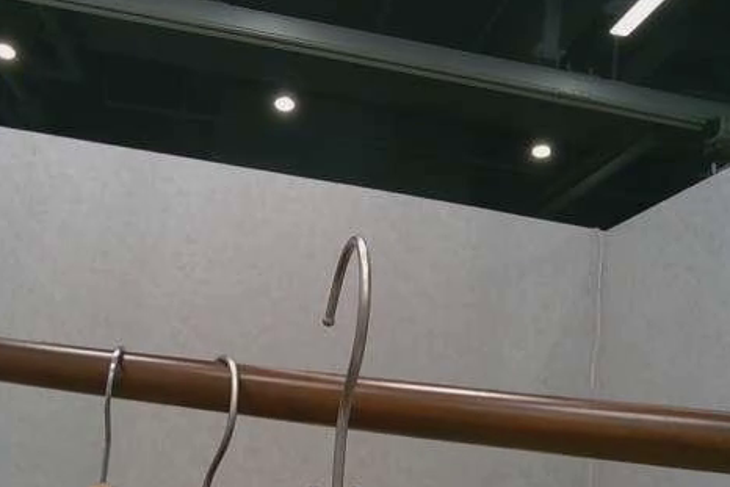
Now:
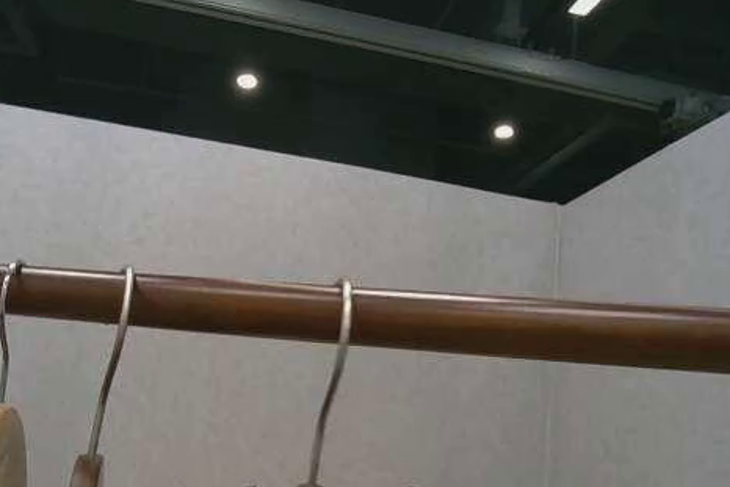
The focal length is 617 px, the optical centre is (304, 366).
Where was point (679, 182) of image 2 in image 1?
[728, 213]
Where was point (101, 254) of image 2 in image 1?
[145, 280]
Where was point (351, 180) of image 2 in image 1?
[390, 206]
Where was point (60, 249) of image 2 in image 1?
[106, 275]
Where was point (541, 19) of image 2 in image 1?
[580, 40]
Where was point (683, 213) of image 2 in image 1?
out of view
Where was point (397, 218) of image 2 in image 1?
[436, 243]
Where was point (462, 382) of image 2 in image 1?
hidden
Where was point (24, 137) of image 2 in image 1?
[73, 167]
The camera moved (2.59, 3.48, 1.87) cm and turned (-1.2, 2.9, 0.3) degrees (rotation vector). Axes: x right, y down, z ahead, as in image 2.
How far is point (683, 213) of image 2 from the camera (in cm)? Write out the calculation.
Same point in image 1: out of view, so can't triangulate
Depth by eye ≈ 116.2 cm
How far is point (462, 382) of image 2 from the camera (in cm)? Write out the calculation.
Same point in image 1: hidden, so can't triangulate
Depth by eye ≈ 148.5 cm
